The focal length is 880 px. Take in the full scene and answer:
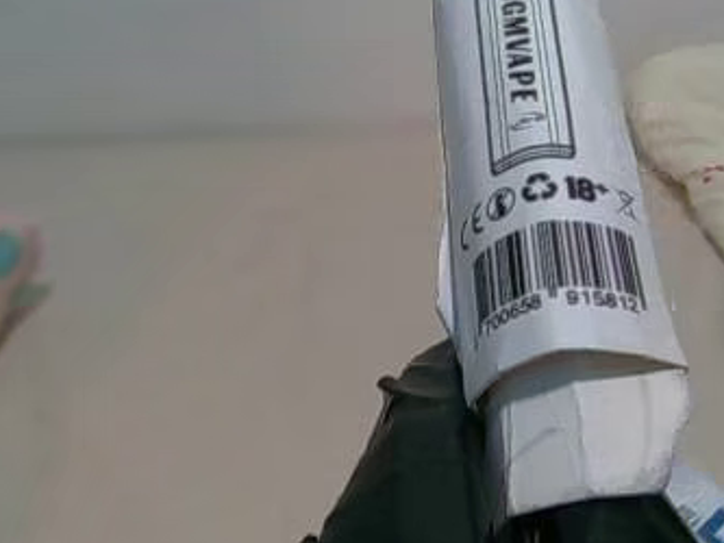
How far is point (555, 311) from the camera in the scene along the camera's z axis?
7.7 centimetres

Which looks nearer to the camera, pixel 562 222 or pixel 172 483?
pixel 562 222

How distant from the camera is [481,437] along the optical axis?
0.08 m

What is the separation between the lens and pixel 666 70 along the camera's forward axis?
3.018ft

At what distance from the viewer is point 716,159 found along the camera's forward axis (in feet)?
2.66

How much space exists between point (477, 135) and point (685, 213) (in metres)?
0.77

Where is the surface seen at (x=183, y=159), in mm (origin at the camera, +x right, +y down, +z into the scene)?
(-197, -123, 980)

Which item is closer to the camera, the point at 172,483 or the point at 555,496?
the point at 555,496

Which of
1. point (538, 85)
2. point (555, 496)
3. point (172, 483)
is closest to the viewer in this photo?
point (555, 496)

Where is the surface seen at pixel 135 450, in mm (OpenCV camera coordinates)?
(-157, 126, 617)

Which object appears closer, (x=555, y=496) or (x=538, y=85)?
(x=555, y=496)

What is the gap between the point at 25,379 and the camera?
0.69 meters

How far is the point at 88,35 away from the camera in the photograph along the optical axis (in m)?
0.98

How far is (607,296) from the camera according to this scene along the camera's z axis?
7.7 centimetres

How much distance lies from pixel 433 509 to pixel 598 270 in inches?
1.08

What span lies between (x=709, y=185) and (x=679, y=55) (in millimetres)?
212

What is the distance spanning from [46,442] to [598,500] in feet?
2.03

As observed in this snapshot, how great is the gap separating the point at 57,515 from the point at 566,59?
55.4 centimetres

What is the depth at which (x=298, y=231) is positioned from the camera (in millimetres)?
838

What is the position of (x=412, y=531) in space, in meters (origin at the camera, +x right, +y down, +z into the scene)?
(0.004, 0.020, 0.066)

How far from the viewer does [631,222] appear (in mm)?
86

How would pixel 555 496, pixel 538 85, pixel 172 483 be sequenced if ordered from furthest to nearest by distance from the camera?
1. pixel 172 483
2. pixel 538 85
3. pixel 555 496
